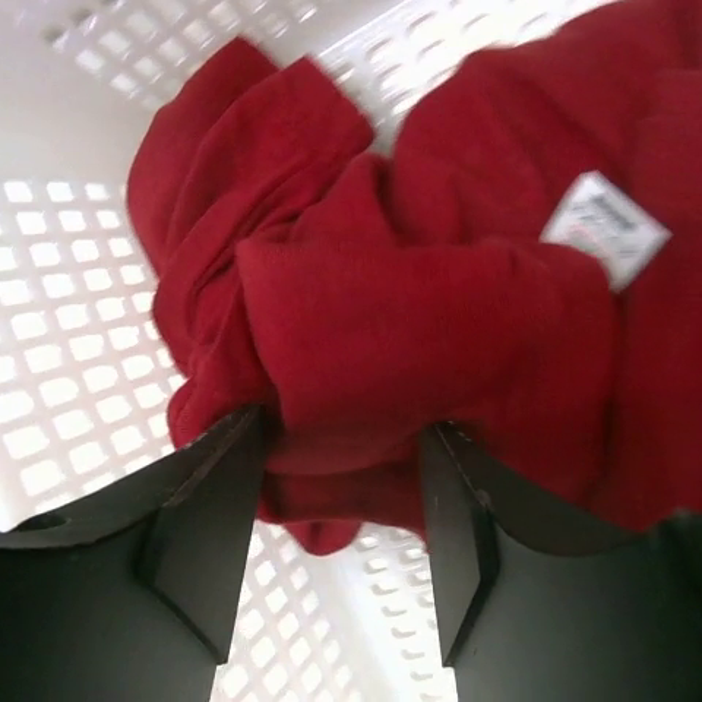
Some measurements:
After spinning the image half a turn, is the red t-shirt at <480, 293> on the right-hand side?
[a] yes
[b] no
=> [b] no
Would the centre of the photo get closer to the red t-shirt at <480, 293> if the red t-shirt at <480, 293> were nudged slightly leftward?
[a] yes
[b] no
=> [a] yes
